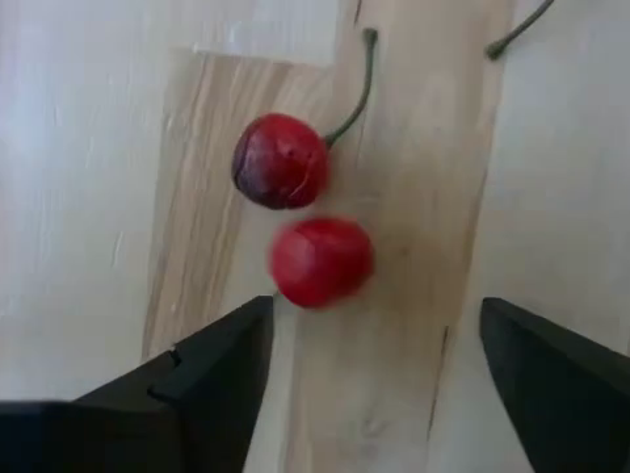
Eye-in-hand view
is point (361, 323) closer than 300 mm to the camera
(Y/N)

Y

Point (528, 409) is how far from point (512, 331), in mm?

15 mm

Measure how much further back point (221, 275) is relative to point (512, 331). Give it in mm.

32 mm

Measure the straight-line distance from point (541, 329) to point (221, 275). Give it in mm.

81 mm

Can you measure point (82, 47) to point (513, 384), in mm?

138 mm

